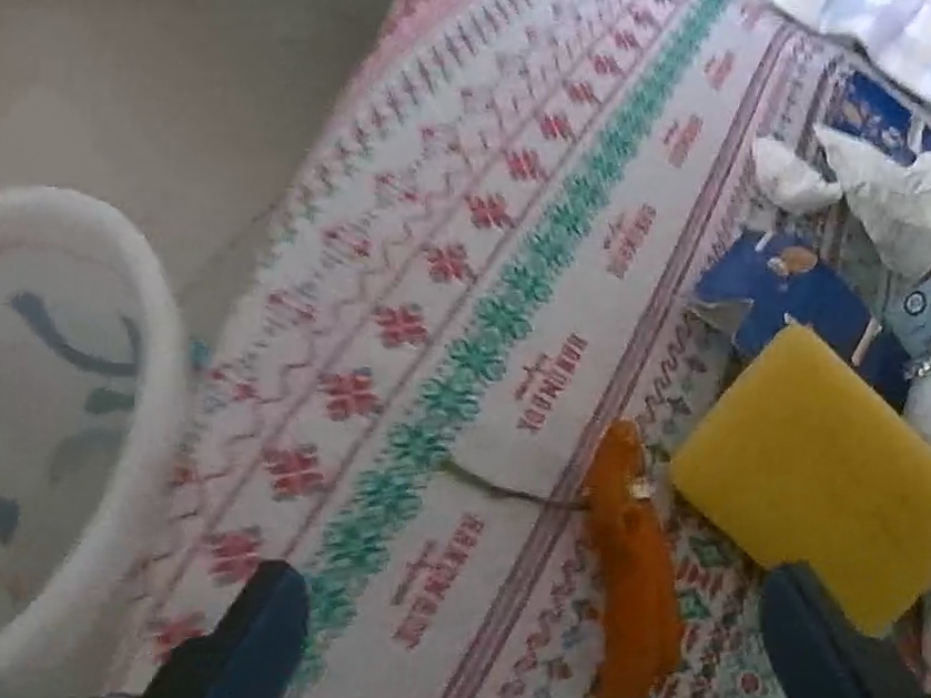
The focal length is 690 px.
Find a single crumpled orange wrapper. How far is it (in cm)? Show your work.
Pixel: (633, 574)
Edge pixels: (596, 564), (673, 560)
Size in pixels = √((673 − 596)² + (564 − 560)²) = 77 px
Physical size ≈ 2.1 cm
Distance from the camera = focal length × physical size / size in pixels = 690 × 2.1 / 77 = 18.8 cm
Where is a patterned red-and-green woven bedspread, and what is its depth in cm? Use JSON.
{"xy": [449, 385], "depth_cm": 19.9}
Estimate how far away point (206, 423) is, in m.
0.173
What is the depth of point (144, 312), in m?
0.177
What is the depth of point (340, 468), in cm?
17.9
